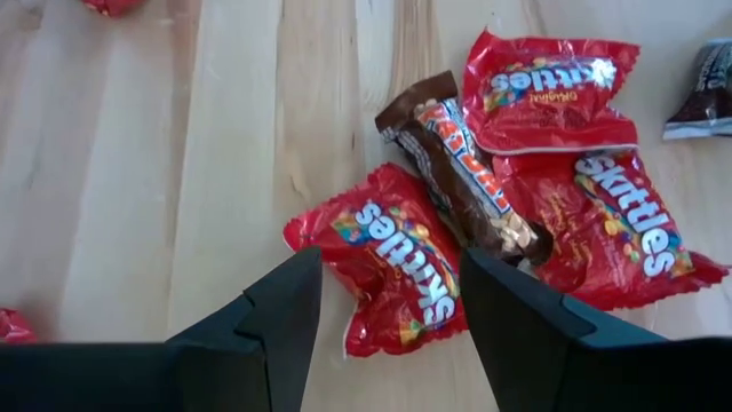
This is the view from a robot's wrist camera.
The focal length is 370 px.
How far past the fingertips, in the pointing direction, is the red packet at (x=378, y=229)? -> The red packet at (x=378, y=229): 0.034 metres.
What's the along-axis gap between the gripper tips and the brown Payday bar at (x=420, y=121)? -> Something like 0.065 metres.
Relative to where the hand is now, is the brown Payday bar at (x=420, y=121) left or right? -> I'd say right.
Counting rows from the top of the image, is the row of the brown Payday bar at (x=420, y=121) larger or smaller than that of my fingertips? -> The row number is smaller for the brown Payday bar at (x=420, y=121).
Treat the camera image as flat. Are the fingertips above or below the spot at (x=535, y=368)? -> In the camera image, the fingertips are above the spot at (x=535, y=368).
